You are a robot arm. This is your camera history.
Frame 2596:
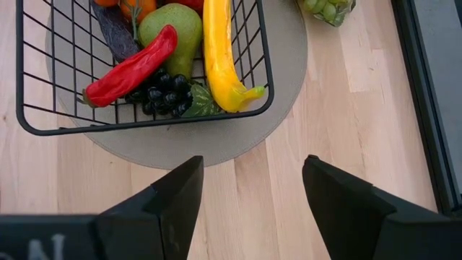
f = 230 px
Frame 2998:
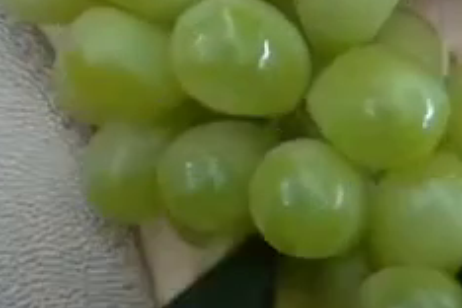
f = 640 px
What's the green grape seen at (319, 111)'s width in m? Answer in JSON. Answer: {"answer_m": 0.019}
